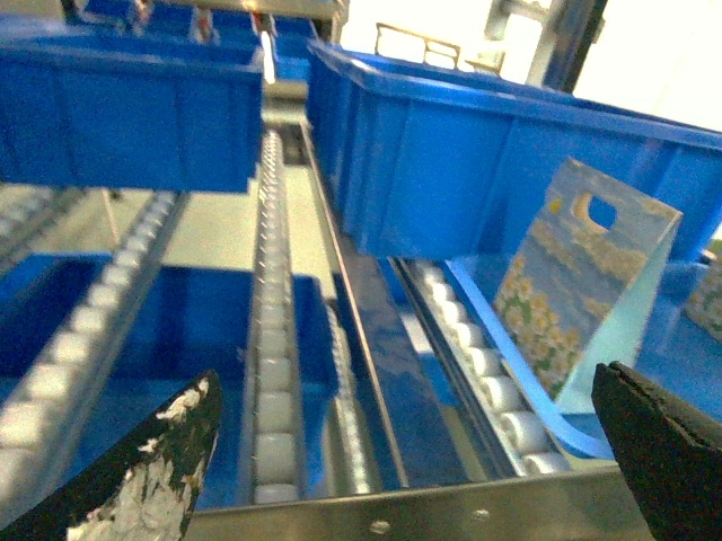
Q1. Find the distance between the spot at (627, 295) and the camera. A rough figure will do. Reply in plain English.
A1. The spot at (627, 295) lies at roughly 277 mm from the camera.

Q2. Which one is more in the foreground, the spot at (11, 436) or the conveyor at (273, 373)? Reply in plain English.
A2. Between the spot at (11, 436) and the conveyor at (273, 373), the one closer to the camera is the spot at (11, 436).

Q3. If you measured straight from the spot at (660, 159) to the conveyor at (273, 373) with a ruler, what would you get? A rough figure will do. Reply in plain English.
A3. The vector from the spot at (660, 159) to the conveyor at (273, 373) has a length of 435 mm.

